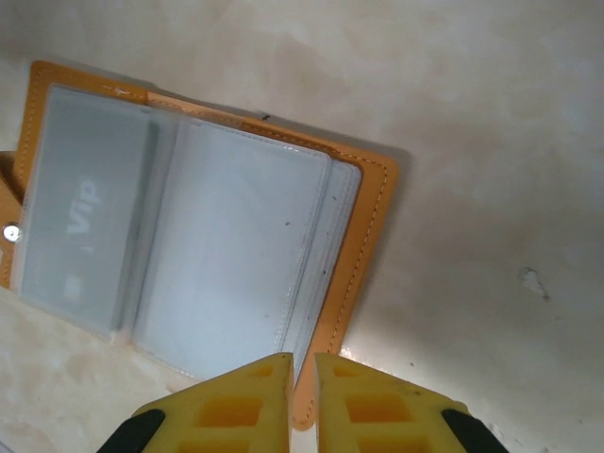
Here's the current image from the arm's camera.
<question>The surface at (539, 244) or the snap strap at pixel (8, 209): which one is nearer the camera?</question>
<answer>I'd say the surface at (539, 244).</answer>
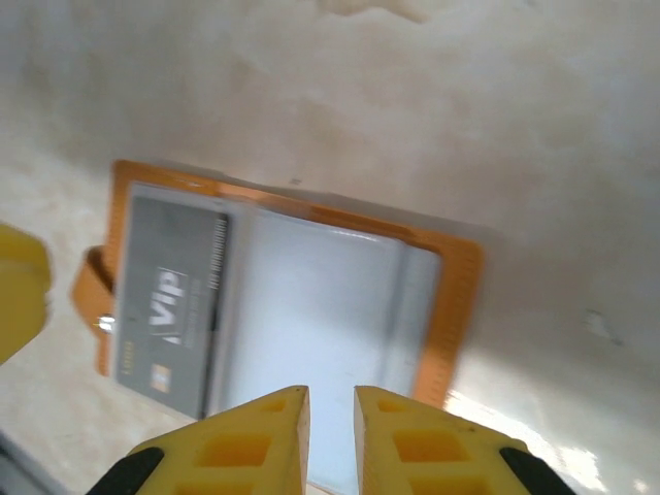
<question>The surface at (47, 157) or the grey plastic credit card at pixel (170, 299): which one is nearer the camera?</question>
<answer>I'd say the grey plastic credit card at pixel (170, 299).</answer>
